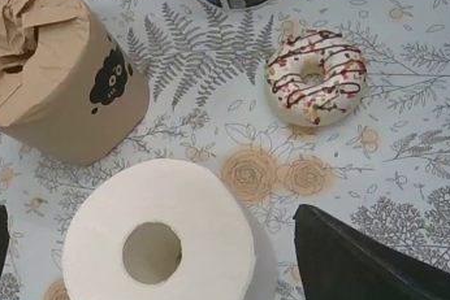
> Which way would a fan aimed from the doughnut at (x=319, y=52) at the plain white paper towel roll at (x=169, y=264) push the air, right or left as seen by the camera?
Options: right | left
left
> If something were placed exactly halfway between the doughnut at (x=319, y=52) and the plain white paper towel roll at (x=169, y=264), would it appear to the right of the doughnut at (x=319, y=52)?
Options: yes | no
no
